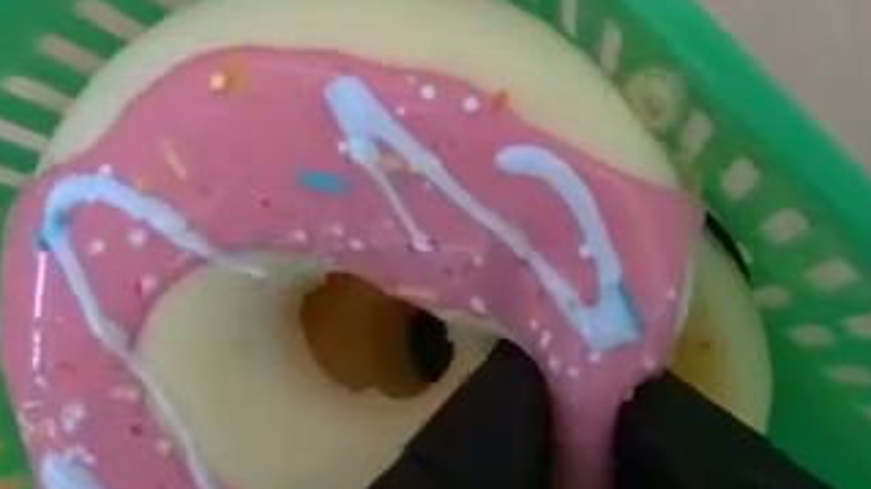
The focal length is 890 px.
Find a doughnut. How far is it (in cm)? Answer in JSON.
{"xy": [350, 189], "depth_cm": 9.1}
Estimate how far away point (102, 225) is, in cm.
9.5
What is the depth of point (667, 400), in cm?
8.6
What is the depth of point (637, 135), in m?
0.096
